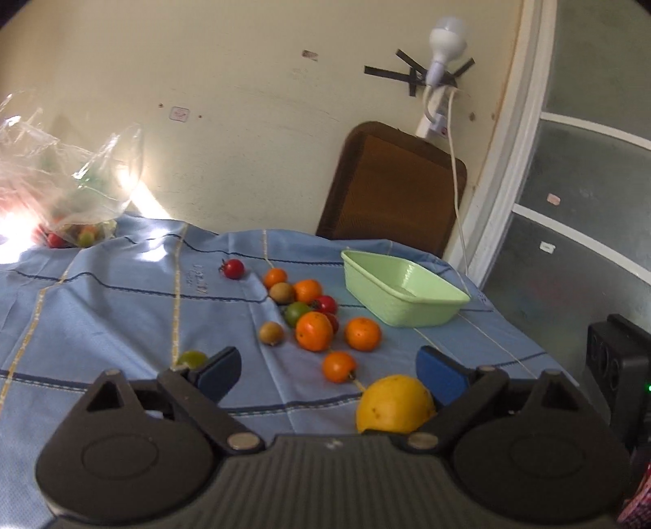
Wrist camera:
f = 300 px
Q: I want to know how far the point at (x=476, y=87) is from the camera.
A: 614 mm.
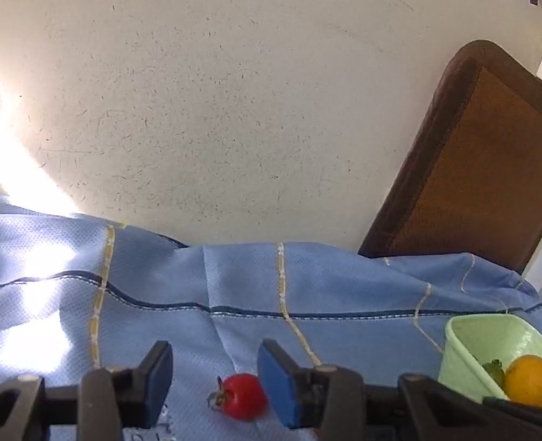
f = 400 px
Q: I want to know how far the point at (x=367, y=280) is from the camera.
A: 358 mm.
